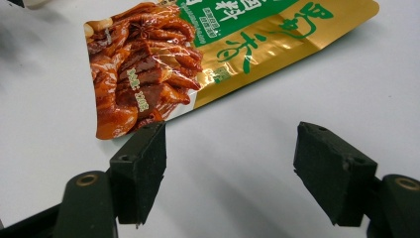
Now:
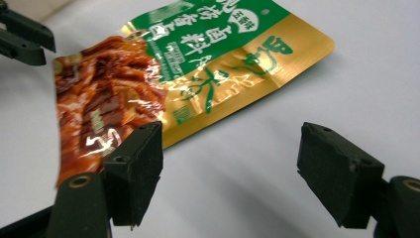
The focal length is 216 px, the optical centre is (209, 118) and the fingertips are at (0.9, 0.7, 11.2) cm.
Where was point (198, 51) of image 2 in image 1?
[233, 18]
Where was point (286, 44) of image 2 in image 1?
[326, 9]
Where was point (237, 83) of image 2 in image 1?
[275, 46]
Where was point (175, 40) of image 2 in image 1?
[209, 6]
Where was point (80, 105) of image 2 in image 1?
[114, 65]
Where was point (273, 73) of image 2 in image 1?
[313, 37]
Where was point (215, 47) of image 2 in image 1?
[250, 13]
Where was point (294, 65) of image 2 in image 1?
[335, 29]
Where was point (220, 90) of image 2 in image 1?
[258, 53]
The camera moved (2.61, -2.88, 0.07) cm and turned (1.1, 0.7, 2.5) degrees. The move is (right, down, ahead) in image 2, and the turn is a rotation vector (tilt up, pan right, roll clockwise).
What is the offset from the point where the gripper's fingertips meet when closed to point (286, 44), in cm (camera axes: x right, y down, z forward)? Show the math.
Same point in image 1: (326, 9)
Lens distortion: small
With the camera's turn undone = (326, 9) rotated by (-1.1, -0.7, -2.5) degrees = (317, 10)
Parallax in y = 10 - 44 = -34 px
Pixels from centre = 10 - 118 = -108 px
Depth = (focal length × move down - pixels from centre × move ahead) / parallax = (216 × (-2.88) - (-108) × 0.07) / (-34) = (-622.08 - (-7.56)) / (-34) = -614.52 / (-34) = 18.1 cm
Right of the camera = (x - centre x) × depth / focal length = (286 - 209) × 18.1 / 216 = 6.5 cm
Down from the camera = (y - centre y) × depth / focal length = (44 - 118) × 18.1 / 216 = -6.2 cm
From the fingertips = (right, down, depth) - fingertips = (6.5, -6.2, 18.1) - (0.9, 0.7, 11.2) = (5.6, -6.9, 6.9) cm
Between the fingers? no
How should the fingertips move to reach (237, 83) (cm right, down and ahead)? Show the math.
Same point in image 1: (275, 46)
Lens distortion: small
With the camera's turn undone = (275, 46) rotated by (-1.1, -0.7, -2.5) degrees = (269, 48)
Parallax in y = 48 - 83 = -35 px
Pixels from centre = 48 - 118 = -70 px
Depth = (focal length × move down - pixels from centre × move ahead) / parallax = (216 × (-2.88) - (-70) × 0.07) / (-35) = (-622.08 - (-4.9)) / (-35) = -617.18 / (-35) = 17.6 cm
Right of the camera = (x - centre x) × depth / focal length = (237 - 209) × 17.6 / 216 = 2.3 cm
Down from the camera = (y - centre y) × depth / focal length = (83 - 118) × 17.6 / 216 = -2.9 cm
From the fingertips = (right, down, depth) - fingertips = (2.3, -2.9, 17.6) - (0.9, 0.7, 11.2) = (1.4, -3.6, 6.4) cm
Between the fingers? no
